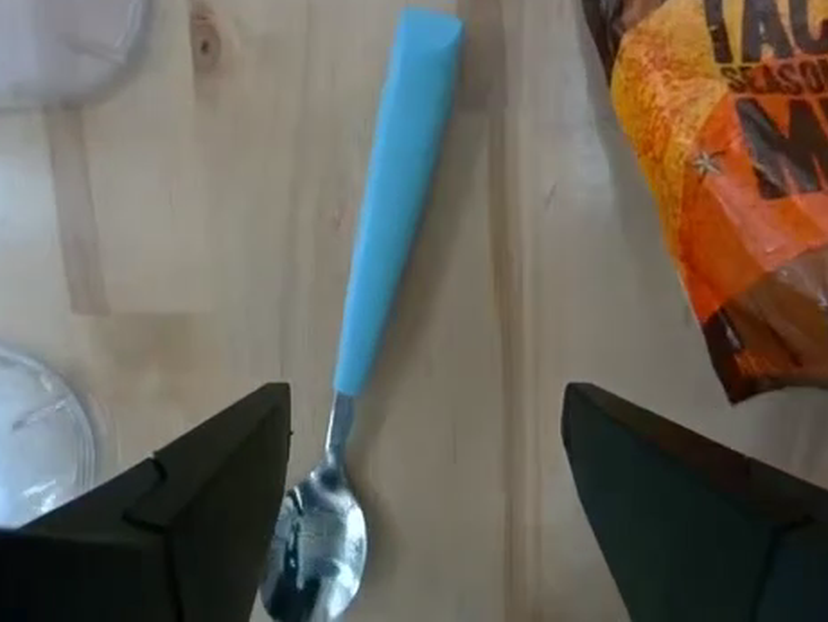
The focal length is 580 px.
### With scissors working down from the picture's top, which of the orange taco mix packet at (785, 173) or the blue-handled spoon at (381, 281) do they reach first?
(a) the blue-handled spoon (b) the orange taco mix packet
b

### Tracing a straight line with your finger from the blue-handled spoon at (381, 281) toward the orange taco mix packet at (785, 173), do you move left or right?
(a) right (b) left
a

### Sweeping the orange taco mix packet at (785, 173) farther from the blue-handled spoon at (381, 281): fingers go on which side of the orange taco mix packet at (785, 173), right or left, in the camera view?
(a) left (b) right
a

